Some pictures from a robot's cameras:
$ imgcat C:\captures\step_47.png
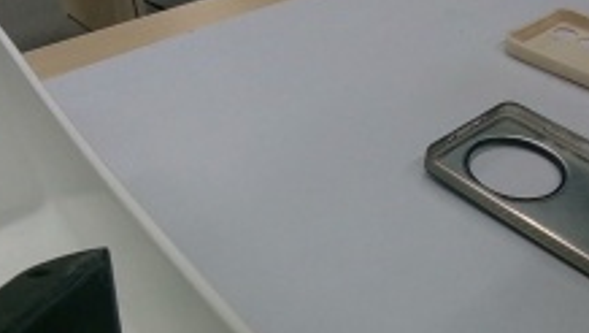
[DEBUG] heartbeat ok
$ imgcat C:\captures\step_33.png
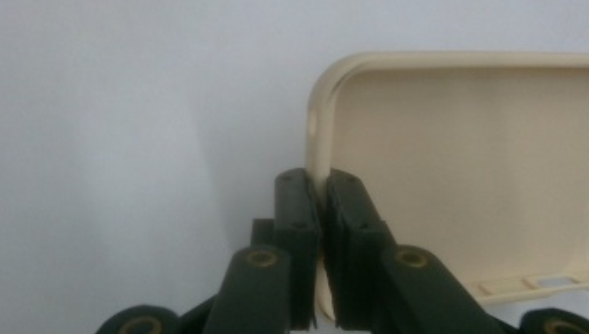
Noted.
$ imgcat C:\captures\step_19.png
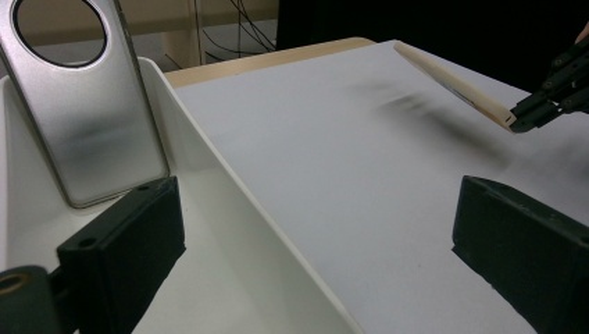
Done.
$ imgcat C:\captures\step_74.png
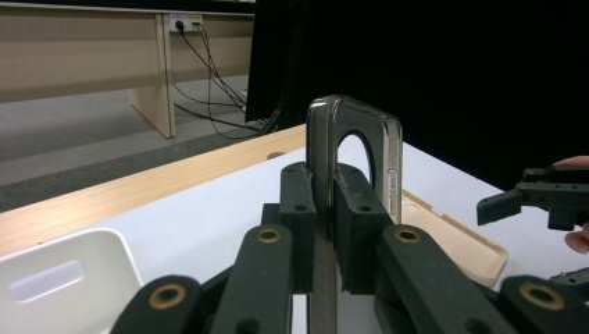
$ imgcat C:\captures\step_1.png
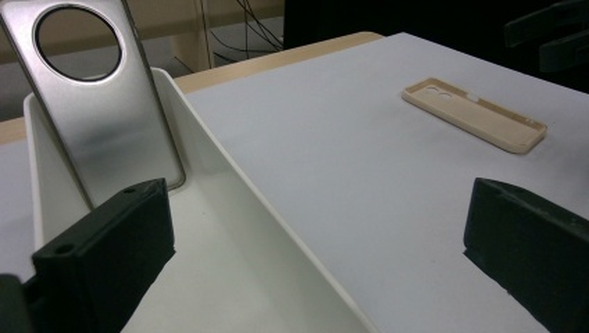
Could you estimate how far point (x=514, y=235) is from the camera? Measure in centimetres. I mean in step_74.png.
~42.2 cm

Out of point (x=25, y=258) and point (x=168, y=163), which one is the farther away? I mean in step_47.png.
point (x=168, y=163)

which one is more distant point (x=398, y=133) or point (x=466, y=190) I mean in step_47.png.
point (x=398, y=133)

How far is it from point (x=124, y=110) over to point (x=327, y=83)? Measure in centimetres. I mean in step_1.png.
~29.6 cm

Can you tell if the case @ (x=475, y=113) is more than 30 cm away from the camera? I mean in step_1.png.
yes

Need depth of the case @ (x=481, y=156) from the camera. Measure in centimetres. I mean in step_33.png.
~9.7 cm

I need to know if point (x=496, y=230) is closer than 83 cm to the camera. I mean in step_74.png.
yes

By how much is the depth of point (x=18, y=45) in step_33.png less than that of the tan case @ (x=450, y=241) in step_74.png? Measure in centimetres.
25.6 cm

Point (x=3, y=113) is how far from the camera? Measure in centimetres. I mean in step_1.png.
~159.4 cm

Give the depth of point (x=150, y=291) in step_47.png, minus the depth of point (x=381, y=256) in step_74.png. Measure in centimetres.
10.7 cm

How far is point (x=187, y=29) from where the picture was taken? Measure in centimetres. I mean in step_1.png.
~156.4 cm

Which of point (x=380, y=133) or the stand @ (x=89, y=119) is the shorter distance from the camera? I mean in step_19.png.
the stand @ (x=89, y=119)

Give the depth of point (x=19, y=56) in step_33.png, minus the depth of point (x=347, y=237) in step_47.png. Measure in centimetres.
-13.9 cm

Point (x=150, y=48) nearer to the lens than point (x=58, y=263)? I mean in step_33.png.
no

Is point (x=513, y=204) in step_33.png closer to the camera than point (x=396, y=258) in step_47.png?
yes

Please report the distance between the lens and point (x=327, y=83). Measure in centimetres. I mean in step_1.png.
~45.5 cm

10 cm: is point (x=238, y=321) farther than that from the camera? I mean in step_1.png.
yes

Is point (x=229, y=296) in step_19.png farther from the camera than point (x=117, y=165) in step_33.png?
yes

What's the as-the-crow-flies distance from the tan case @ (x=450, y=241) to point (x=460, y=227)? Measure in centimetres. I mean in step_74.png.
~3.4 cm

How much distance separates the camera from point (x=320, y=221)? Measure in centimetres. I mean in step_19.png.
~25.8 cm

